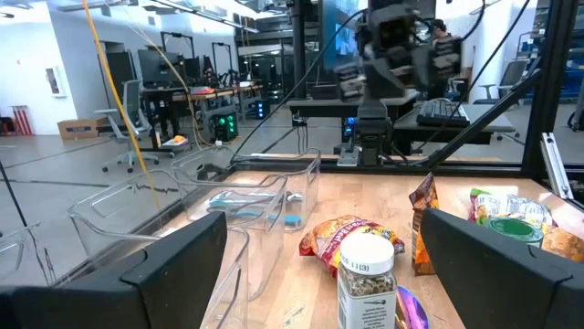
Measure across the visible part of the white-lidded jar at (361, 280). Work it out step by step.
Real size ≈ 4.8 cm
Opposite edges: (338, 280), (395, 280)
Size in the image = 395 − 338 = 57 px
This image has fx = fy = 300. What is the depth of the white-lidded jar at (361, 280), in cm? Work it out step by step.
Distance from the camera = focal length × real size ÷ size in the image = 300 × 4.8 ÷ 57 = 25.3 cm
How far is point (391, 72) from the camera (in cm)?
42.2
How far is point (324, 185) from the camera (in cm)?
69.3
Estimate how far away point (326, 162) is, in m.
0.816
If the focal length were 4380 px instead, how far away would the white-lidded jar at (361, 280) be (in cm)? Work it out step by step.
Distance from the camera = focal length × real size ÷ size in the image = 4380 × 4.8 ÷ 57 = 368.8 cm
